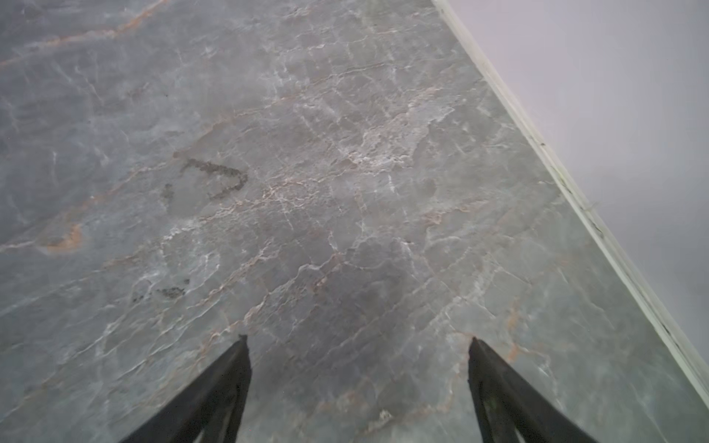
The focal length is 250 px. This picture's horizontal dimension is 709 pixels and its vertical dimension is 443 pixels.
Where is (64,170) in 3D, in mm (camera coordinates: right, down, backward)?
(-180, -24, -152)

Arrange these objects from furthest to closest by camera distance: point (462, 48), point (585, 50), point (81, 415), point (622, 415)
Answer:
point (462, 48) > point (585, 50) > point (622, 415) > point (81, 415)

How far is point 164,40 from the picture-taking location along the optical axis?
19.4 cm

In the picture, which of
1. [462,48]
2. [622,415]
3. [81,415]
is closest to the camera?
[81,415]

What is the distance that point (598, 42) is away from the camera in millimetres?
172

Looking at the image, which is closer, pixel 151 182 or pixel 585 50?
pixel 151 182

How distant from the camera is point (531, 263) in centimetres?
16.4

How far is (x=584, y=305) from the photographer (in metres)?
0.16

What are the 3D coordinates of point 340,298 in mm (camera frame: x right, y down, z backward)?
(-11, 46, -144)

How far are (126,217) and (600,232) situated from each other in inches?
12.36

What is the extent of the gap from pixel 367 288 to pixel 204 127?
151 mm

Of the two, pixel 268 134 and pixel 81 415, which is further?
pixel 268 134

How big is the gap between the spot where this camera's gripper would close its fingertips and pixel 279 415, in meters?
0.06

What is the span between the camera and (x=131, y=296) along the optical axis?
13.3 centimetres

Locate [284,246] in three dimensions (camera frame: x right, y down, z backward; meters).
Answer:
(-0.045, 0.019, -0.151)

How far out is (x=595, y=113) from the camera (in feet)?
0.58

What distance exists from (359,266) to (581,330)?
0.464ft

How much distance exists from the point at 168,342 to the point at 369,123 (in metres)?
0.17

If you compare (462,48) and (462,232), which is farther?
(462,48)

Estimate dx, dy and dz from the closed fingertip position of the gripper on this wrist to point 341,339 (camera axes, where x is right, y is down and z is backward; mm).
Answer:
(-8, 14, -43)

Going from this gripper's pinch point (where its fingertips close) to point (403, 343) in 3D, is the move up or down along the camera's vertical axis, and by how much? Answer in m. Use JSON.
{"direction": "down", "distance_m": 0.018}

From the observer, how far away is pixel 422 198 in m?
0.17

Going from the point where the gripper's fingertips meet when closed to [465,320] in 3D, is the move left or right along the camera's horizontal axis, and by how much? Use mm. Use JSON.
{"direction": "right", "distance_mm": 64}

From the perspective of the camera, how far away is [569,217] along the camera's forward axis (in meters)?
0.18

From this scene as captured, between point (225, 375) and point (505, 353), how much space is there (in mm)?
145

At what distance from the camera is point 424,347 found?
140 mm

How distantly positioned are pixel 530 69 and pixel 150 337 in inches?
12.24
